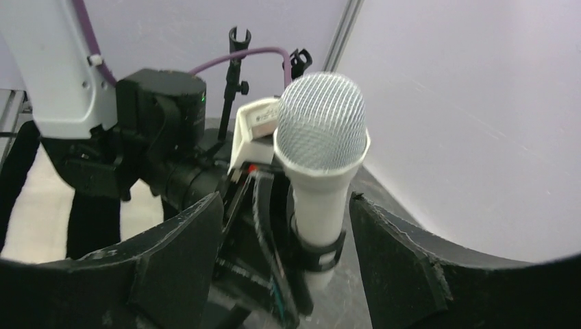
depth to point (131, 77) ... 0.242 m
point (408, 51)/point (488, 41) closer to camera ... Point (488, 41)
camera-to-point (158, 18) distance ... 0.620 m
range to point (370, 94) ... 0.777 m
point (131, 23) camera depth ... 0.604 m
